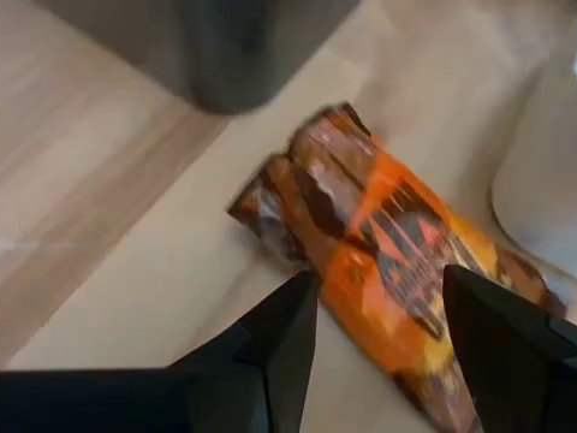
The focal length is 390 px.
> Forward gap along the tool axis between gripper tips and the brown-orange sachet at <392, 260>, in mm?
It's 24 mm.
